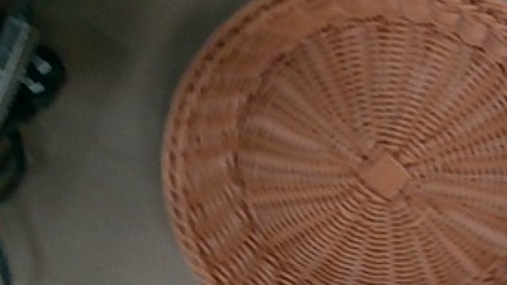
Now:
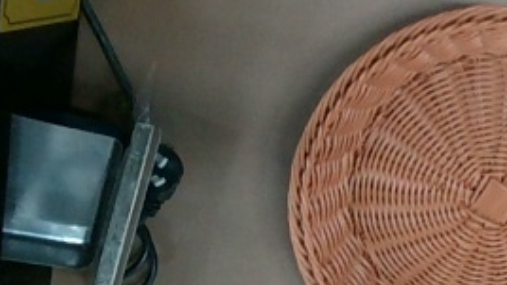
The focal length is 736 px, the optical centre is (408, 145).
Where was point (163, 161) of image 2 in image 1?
[44, 65]
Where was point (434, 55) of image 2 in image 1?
[346, 8]
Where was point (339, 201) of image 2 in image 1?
[223, 143]
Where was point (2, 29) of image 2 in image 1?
out of view
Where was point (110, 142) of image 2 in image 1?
out of view
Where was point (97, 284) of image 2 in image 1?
out of view
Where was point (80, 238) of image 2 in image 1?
out of view
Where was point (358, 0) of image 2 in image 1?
out of view
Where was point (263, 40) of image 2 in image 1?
out of view
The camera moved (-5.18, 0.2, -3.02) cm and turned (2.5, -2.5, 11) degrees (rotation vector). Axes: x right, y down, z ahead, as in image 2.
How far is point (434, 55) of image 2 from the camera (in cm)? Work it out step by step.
Same point in image 1: (346, 8)
Lens distortion: small
Without the rotation = (346, 8) rotated by (-2.5, 2.5, -11) degrees = (357, 52)
Parallax in x = 357 − 434 = -77 px
Pixels from centre = 357 − 408 = -51 px
Depth = (focal length × move right − pixels from centre × move ahead) / parallax = (736 × (-5.18) − (-51) × (-3.02)) / (-77) = (-3812.48 − 154.02) / (-77) = -3966.5 / (-77) = 51.5 cm
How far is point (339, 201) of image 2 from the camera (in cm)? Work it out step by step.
Same point in image 1: (223, 143)
Lens distortion: small
Without the rotation = (223, 143) rotated by (-2.5, 2.5, -11) degrees = (262, 207)
Parallax in x = 262 − 339 = -77 px
Pixels from centre = 262 − 408 = -146 px
Depth = (focal length × move right − pixels from centre × move ahead) / parallax = (736 × (-5.18) − (-146) × (-3.02)) / (-77) = (-3812.48 − 440.92) / (-77) = -4253.4 / (-77) = 55.2 cm
